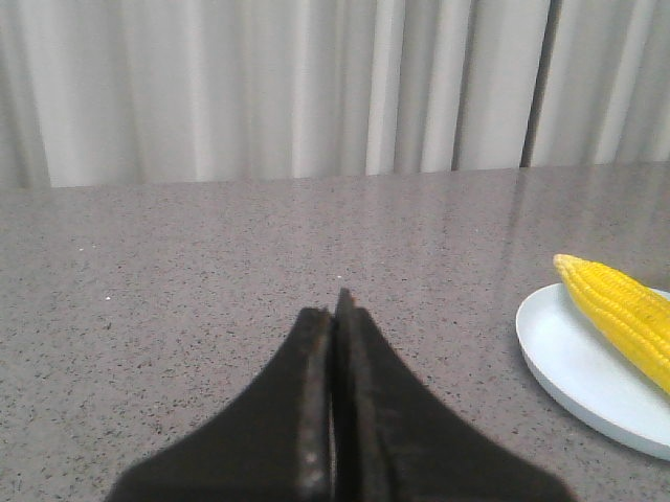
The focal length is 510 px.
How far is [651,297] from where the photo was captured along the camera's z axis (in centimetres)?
36.7

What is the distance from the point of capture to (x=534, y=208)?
644 mm

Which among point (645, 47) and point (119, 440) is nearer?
point (119, 440)

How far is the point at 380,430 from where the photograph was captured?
0.227 feet

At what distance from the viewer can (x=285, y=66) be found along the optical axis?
67.1 cm

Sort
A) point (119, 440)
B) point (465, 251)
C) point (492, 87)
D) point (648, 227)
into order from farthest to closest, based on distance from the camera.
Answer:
1. point (492, 87)
2. point (648, 227)
3. point (465, 251)
4. point (119, 440)

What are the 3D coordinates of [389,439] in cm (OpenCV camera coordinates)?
(0.7, 2.7, 6.7)

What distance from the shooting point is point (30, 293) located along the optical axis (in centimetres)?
44.3

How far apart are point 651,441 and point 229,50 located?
591 mm

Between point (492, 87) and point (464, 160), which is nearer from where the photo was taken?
point (492, 87)

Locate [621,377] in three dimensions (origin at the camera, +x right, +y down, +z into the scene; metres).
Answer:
(0.198, 0.104, 0.360)

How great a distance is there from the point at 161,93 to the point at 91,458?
485 millimetres

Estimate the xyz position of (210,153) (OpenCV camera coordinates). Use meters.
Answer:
(-0.168, -0.101, 0.692)

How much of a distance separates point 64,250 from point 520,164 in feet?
2.104

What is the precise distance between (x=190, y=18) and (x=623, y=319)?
557 mm

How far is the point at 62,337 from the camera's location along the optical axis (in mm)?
389

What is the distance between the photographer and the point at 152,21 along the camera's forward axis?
24.63 inches

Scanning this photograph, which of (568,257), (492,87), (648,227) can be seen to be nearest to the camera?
(568,257)

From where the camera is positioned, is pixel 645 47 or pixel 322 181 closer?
pixel 322 181

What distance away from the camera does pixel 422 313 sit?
427 mm

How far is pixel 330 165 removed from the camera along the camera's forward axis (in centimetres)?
74.2

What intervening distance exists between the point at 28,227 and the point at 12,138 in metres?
0.167

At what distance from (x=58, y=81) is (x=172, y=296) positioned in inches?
13.75
